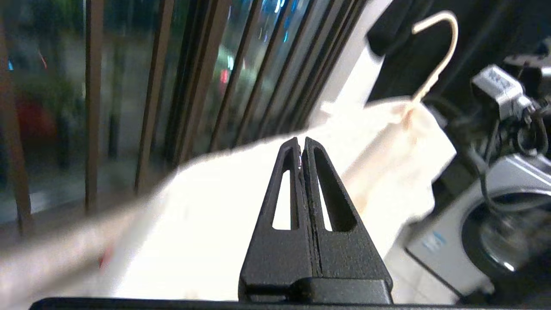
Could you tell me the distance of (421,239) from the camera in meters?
1.652

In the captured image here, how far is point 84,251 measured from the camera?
71.1 cm

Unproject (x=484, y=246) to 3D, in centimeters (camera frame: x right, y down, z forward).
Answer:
(109.5, 44.5, 146.2)

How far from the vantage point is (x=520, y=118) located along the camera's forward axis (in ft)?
1.128

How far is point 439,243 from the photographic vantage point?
160.3 centimetres

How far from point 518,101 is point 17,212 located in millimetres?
924

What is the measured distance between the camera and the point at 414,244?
166.7 centimetres

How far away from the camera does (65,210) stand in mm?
697

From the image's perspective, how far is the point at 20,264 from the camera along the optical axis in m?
0.640

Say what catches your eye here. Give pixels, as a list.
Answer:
- washing machine (495,224)
- garment (207,224)

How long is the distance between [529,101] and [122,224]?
0.907 m

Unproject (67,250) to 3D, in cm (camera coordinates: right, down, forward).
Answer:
(-51.9, 22.1, 69.5)

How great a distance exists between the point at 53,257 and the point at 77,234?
2.72 inches

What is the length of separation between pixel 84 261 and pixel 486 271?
180.7 centimetres

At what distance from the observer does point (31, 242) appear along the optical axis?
656mm
